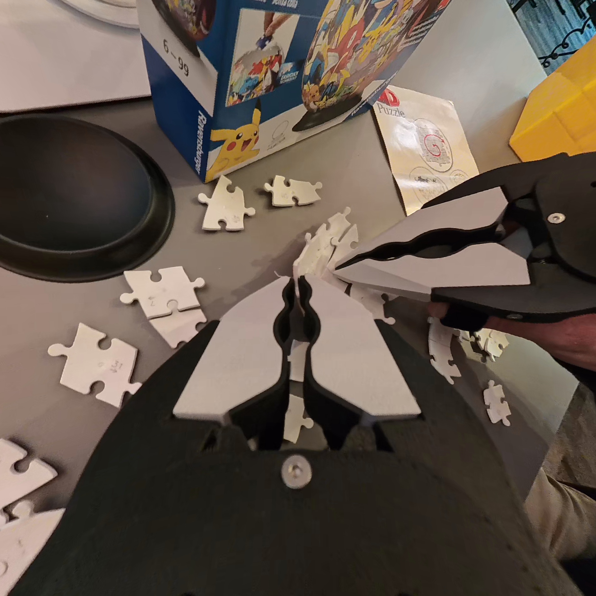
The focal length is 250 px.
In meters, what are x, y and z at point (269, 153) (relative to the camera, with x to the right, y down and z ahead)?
(-0.021, -0.105, 0.182)

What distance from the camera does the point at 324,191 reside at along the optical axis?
20.0 cm

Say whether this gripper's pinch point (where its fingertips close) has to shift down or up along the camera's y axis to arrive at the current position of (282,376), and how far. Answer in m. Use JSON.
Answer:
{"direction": "down", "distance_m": 0.033}

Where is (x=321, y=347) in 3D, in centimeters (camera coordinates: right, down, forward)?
(0.8, 1.6, 8.2)

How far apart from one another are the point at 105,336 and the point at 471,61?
1.830ft

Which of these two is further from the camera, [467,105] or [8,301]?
[467,105]

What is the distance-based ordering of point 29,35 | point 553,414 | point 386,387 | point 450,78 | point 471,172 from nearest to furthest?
point 386,387, point 29,35, point 553,414, point 471,172, point 450,78

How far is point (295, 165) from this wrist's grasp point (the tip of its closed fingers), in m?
0.105

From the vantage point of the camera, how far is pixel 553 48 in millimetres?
2806

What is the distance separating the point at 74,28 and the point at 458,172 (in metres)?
0.343

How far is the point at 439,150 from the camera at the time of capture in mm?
278

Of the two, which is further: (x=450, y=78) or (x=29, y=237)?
(x=450, y=78)

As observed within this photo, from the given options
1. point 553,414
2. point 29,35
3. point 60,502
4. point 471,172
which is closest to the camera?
point 60,502

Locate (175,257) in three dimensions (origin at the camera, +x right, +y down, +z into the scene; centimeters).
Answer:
(-7.1, -2.3, 14.4)

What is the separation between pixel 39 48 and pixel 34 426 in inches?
7.63

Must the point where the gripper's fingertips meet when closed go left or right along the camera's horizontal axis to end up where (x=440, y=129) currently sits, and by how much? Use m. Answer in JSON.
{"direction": "right", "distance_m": 0.164}

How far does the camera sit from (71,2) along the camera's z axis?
0.468 feet

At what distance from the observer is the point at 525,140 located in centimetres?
33.6

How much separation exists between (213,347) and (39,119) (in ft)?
0.478

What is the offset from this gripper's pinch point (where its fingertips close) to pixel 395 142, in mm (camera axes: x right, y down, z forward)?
(96, -145, 106)

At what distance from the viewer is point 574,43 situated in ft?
9.499

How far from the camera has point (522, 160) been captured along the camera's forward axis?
35.4cm

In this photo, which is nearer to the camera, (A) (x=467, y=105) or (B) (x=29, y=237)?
(B) (x=29, y=237)

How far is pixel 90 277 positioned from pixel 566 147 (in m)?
0.516

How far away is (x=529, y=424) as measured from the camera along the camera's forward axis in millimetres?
238

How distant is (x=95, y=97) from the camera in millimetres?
141

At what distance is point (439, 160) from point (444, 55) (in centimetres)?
18.9
